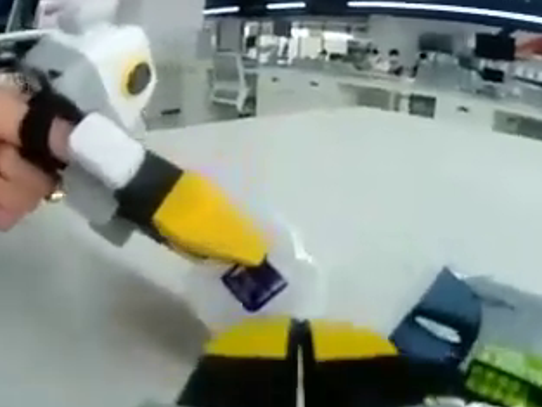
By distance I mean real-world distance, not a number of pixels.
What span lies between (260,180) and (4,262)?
269 mm

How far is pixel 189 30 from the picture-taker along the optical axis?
458.7 centimetres

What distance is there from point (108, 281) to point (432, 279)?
0.207 m

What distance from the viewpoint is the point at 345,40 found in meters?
4.988

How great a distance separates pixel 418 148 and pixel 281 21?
5.294 metres

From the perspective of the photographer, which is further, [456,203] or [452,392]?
[456,203]

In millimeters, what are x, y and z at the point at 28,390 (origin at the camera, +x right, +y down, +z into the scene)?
(-107, 86, 118)

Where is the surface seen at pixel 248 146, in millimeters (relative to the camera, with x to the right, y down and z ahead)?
(-34, -85, 540)

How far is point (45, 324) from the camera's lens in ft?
0.526

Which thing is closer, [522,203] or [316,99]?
[522,203]

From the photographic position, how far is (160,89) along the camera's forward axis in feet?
15.065

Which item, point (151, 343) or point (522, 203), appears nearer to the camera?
point (151, 343)

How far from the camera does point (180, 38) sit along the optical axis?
14.924ft

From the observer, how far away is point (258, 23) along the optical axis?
5.149 meters

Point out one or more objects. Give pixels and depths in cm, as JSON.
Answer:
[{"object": "green-and-black box", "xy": [537, 368], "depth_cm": 12.9}, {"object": "blue label", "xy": [260, 283], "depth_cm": 15.0}, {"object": "white table", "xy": [54, 324], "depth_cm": 16.2}, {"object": "dark blue box", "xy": [444, 312], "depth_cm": 18.0}]

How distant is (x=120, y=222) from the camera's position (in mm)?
163

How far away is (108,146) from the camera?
0.455 ft

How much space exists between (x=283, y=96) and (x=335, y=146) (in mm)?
2564
